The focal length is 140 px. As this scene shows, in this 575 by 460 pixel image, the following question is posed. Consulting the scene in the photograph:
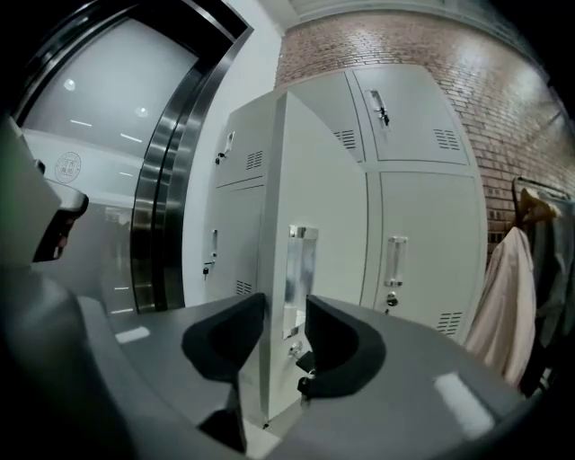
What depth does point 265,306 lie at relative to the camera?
0.092m

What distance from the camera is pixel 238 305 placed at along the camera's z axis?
69mm

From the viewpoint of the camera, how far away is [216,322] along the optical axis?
4.9 cm
